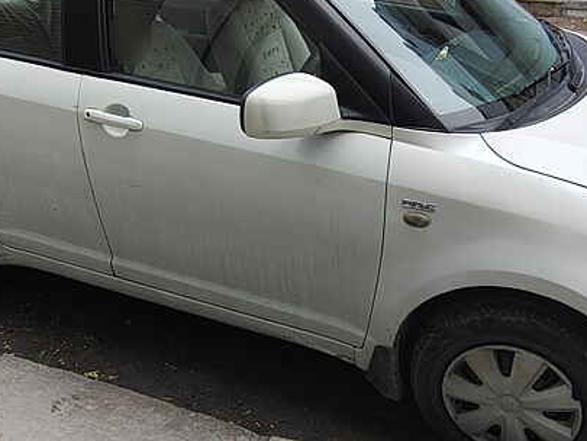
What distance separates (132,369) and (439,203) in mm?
1570

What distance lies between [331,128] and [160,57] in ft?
2.46

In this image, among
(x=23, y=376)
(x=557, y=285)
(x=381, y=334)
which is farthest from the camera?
(x=23, y=376)

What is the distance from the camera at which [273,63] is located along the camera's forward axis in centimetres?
257

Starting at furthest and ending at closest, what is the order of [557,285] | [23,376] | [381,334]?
[23,376]
[381,334]
[557,285]

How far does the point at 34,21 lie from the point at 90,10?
0.31m

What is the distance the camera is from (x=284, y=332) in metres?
2.74

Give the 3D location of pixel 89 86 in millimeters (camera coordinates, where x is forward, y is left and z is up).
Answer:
(2761, 712, 468)

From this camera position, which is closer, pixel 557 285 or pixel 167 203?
pixel 557 285

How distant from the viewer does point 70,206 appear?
2967 mm

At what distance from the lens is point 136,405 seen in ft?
9.49

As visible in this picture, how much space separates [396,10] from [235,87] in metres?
0.59

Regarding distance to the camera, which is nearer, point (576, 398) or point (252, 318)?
point (576, 398)

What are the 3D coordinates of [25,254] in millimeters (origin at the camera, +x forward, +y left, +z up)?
(3254, 1097, -140)

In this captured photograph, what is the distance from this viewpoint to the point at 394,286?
94.0 inches

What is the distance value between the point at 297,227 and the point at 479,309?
617mm

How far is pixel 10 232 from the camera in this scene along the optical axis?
10.6 feet

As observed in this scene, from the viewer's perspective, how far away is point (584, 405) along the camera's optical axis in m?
2.25

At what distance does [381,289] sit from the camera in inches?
95.4

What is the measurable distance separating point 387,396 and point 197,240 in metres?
0.84

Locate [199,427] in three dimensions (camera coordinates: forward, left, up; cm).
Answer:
(274, 33, -72)

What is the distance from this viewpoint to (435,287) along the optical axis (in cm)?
231

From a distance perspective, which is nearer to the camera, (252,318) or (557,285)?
(557,285)
